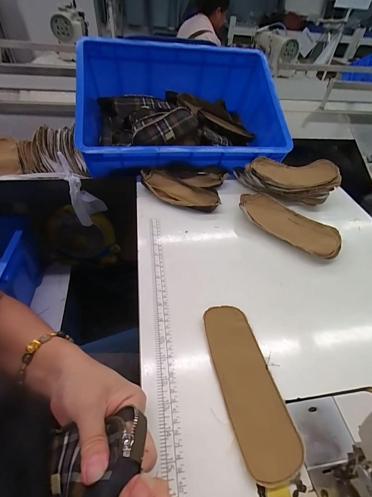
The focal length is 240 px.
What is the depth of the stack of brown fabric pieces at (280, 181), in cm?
57.5
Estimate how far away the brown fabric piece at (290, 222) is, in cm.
49.2
